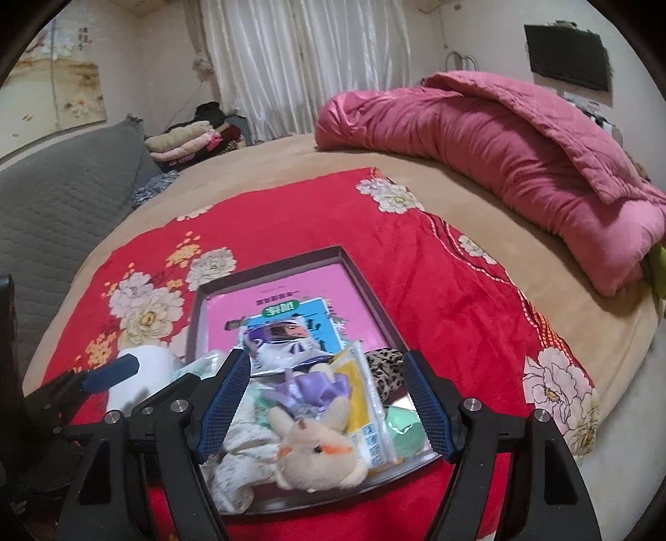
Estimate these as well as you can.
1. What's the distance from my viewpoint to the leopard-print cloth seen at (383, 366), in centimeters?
Around 21.5 cm.
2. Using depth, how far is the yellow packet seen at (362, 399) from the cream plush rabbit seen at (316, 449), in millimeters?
Estimated: 52 mm.
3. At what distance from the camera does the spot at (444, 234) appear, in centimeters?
40.0 cm, roughly.
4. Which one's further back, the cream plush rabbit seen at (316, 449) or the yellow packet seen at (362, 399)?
It's the yellow packet.
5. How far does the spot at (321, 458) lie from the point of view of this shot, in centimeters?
I'd say 13.3 cm.
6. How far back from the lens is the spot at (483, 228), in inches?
Depth: 16.6 in.
